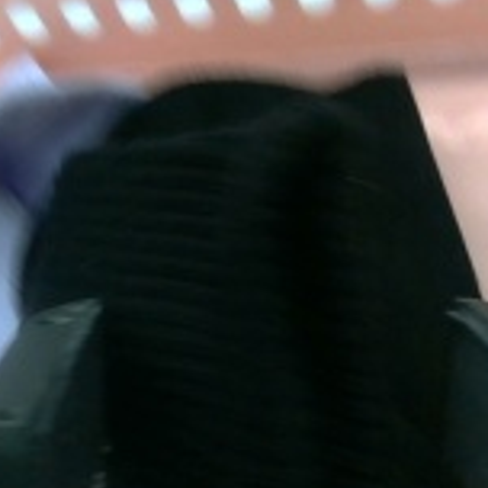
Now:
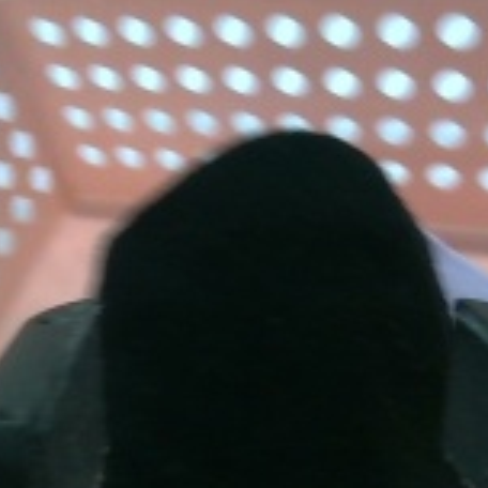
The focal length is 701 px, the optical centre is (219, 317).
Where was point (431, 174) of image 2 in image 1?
out of view
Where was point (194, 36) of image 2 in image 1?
out of view
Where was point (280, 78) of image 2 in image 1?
out of view
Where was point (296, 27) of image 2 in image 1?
out of view
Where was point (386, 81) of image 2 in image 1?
out of view
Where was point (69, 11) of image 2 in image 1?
out of view
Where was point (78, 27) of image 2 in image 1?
out of view
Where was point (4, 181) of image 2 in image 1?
out of view
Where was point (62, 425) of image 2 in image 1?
on the gripper
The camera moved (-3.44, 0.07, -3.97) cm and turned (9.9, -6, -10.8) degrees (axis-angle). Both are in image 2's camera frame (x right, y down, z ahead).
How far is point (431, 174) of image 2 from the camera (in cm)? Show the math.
In image 1: out of view, so can't triangulate
Estimated depth ≈ 21.0 cm
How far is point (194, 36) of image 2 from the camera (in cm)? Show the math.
In image 1: out of view, so can't triangulate
Estimated depth ≈ 20.0 cm
